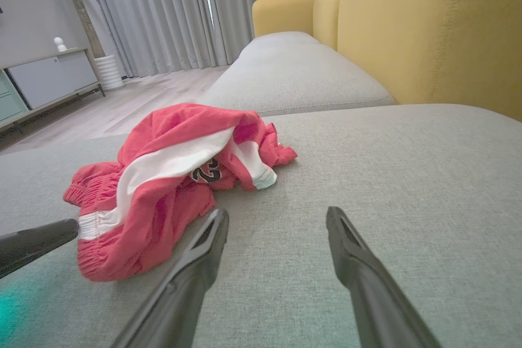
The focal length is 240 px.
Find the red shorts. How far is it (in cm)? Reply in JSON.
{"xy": [155, 216], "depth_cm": 17.9}
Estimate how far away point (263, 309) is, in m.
0.158
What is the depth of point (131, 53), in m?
3.330
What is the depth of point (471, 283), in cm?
15.6
